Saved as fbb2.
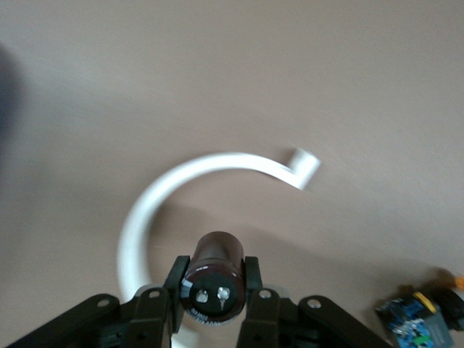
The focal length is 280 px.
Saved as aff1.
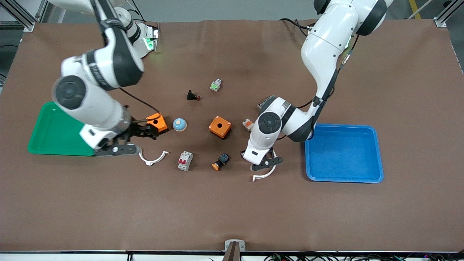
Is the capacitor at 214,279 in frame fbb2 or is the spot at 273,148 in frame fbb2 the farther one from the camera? The spot at 273,148 in frame fbb2.
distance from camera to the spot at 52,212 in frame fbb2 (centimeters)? 21.9 cm.
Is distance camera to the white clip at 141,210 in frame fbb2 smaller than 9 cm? No.
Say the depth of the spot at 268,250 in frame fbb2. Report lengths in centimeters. 22.8 cm.
